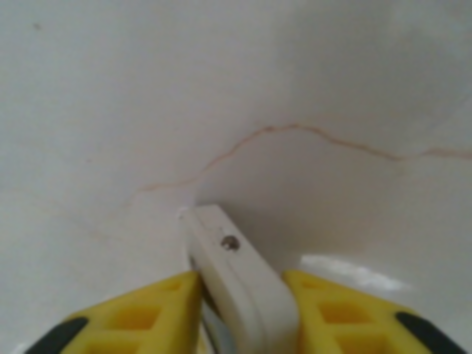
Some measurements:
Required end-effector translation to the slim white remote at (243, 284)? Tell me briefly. Estimate: 0.000m to the right, 0.018m up and 0.017m back.
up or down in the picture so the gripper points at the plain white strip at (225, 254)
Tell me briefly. Looks like up.
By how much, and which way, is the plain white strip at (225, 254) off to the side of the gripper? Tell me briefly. Should be 0.005m to the left.
